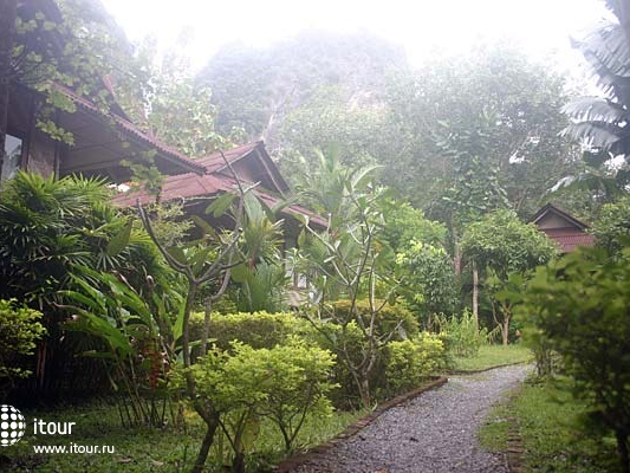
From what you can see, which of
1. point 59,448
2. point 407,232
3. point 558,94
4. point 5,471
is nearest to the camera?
point 5,471

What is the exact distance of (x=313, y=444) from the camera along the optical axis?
3.67 metres

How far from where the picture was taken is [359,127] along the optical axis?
67.7 feet

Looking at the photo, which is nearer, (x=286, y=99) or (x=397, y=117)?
(x=397, y=117)

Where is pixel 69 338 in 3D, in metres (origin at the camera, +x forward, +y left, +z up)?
(4.78, 2.10, -0.87)

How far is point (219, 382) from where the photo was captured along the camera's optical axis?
2.72 m

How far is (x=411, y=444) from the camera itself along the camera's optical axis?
3.80 m

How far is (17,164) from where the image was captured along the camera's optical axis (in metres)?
7.34

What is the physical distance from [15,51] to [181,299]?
8.00ft

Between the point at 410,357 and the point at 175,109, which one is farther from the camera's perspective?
the point at 175,109

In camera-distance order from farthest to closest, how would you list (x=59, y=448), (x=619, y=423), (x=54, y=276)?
(x=54, y=276), (x=59, y=448), (x=619, y=423)

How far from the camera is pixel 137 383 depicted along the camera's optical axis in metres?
4.44

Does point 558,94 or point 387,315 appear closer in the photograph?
point 387,315

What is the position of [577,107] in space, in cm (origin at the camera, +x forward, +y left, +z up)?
(827, -386, 191)

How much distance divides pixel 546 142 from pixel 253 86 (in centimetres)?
2241

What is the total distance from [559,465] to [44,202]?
14.8 feet

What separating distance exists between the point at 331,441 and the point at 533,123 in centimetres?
1541

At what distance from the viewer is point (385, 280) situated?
5.69 metres

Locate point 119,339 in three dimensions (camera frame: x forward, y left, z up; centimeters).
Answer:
(371, 129, -68)

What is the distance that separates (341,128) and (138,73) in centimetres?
1798

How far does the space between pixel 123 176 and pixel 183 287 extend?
477 cm

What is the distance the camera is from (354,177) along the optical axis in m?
5.36

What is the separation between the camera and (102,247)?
17.4ft
